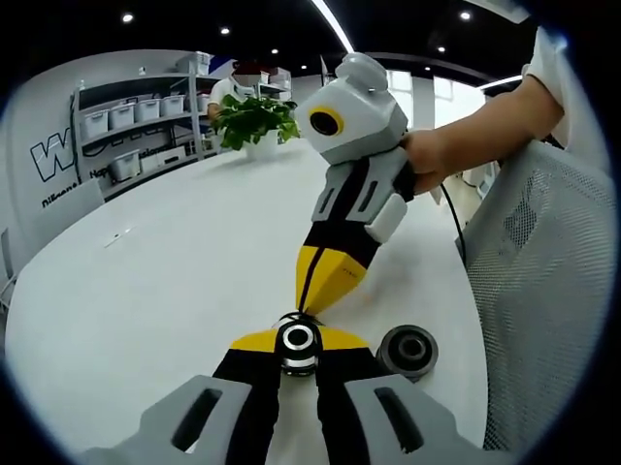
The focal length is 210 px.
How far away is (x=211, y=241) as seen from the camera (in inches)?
10.56

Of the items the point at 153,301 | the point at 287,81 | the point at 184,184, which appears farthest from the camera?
the point at 287,81

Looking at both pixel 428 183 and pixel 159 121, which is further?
pixel 159 121

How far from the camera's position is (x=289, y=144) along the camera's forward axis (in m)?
1.287

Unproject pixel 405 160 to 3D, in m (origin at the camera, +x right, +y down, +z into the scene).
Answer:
(0.068, -0.053, 0.125)

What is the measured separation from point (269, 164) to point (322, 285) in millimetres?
675

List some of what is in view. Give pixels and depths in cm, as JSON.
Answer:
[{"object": "wheel", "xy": [297, 342], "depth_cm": 11.8}]

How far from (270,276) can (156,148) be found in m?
2.891

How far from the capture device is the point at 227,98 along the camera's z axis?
64.7 cm

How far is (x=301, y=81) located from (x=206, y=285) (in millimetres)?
6130

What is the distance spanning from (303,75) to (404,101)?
2.808 meters

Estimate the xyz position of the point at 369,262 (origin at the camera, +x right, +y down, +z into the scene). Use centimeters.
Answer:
(4.0, 1.7, 13.1)

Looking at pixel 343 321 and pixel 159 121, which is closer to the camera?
pixel 343 321

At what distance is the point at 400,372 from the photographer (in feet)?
0.312

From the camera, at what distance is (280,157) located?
84.1 cm

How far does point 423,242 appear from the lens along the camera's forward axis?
0.787ft

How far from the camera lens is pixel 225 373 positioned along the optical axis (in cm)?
6.2

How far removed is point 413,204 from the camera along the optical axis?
34.5cm
